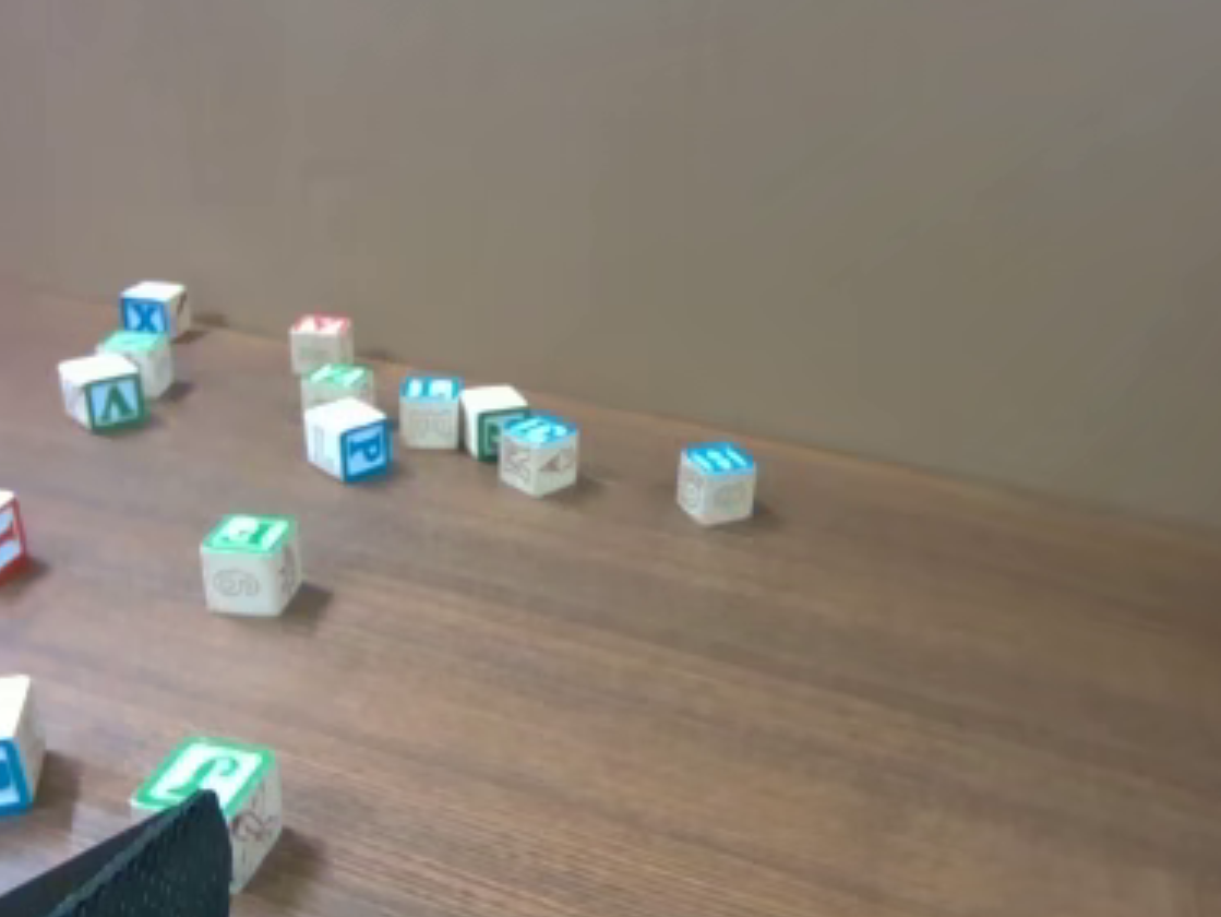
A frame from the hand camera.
(1) Estimate the width of the blue-faced pale wooden cube at 342,427: is it above 60 mm? (yes/no)
Solution: No
(2) Should the blue-faced pale wooden cube at 342,427 go left or right if it is to be horizontally centred in this photo?
Solution: Right
